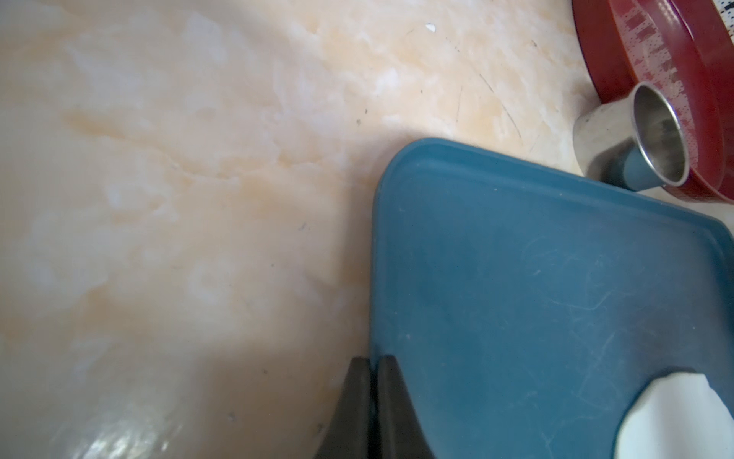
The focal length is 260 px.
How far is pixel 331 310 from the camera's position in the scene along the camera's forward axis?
0.336ft

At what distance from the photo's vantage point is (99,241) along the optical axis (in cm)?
7.9

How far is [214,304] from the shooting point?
88 mm

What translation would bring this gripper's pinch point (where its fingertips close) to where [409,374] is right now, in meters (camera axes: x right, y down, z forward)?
(0.015, 0.004, 0.007)

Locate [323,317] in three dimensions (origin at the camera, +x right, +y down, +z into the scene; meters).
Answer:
(-0.019, 0.033, 0.101)

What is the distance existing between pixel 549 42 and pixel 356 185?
0.689 feet

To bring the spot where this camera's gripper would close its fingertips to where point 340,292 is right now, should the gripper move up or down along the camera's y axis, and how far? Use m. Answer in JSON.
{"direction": "up", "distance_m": 0.025}

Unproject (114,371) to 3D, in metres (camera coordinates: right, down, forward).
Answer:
(-0.076, 0.040, 0.076)

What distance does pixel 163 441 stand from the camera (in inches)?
3.03

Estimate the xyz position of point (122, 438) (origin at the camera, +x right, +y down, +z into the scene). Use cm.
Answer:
(-7.2, 5.7, 7.4)

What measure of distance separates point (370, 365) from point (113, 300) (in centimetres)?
8.3

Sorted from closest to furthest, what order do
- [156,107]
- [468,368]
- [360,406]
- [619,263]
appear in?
[360,406] → [156,107] → [468,368] → [619,263]

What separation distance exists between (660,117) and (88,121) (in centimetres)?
32.7

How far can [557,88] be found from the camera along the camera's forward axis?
7.79 inches

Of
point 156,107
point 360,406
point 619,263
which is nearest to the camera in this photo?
point 360,406

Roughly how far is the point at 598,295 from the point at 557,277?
0.113 feet

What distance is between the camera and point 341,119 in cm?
12.0

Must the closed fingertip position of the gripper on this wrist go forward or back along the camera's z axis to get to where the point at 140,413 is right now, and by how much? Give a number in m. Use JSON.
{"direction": "back", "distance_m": 0.019}

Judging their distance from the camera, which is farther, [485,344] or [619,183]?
[619,183]

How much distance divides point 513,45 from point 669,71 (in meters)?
0.261

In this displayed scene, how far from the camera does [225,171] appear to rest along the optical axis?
97mm

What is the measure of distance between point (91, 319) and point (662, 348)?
29.2 cm

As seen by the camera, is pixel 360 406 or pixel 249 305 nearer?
pixel 360 406

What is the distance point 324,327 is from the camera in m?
0.100

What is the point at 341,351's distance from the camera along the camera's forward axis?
0.101 metres

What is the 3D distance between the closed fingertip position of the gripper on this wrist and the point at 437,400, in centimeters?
3.2

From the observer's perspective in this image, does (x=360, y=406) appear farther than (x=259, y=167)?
No
